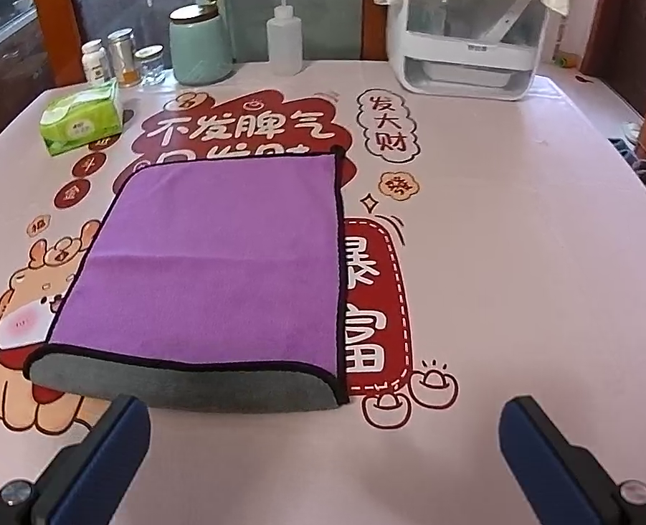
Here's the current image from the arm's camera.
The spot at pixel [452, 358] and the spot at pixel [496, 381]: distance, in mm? Approx. 45 millimetres
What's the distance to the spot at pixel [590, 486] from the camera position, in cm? Approx. 6.9 centimetres
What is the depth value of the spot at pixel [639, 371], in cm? Approx. 35.0 centimetres
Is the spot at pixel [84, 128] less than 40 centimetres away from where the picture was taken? No
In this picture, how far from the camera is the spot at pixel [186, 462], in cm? Approx. 30.9 centimetres
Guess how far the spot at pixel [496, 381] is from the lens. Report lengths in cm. Approx. 35.5 centimetres
